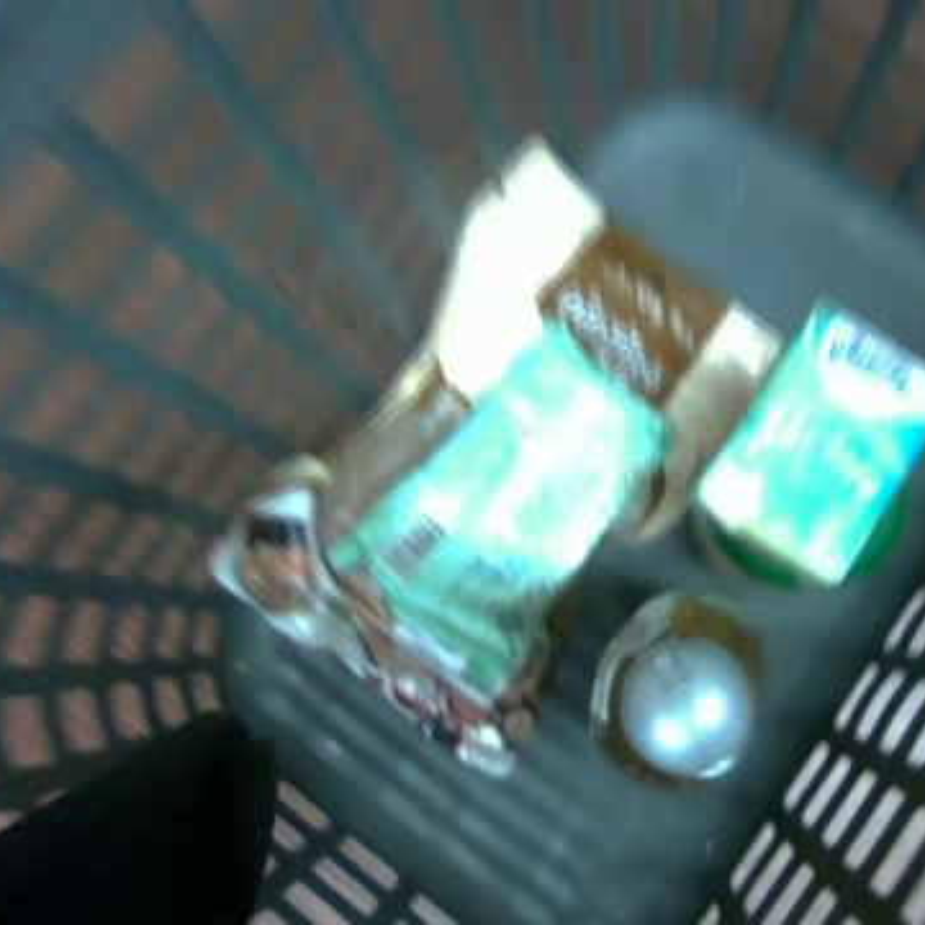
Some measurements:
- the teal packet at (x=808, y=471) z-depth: 26 centimeters
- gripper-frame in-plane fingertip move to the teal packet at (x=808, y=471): 7 centimeters to the right, 4 centimeters down
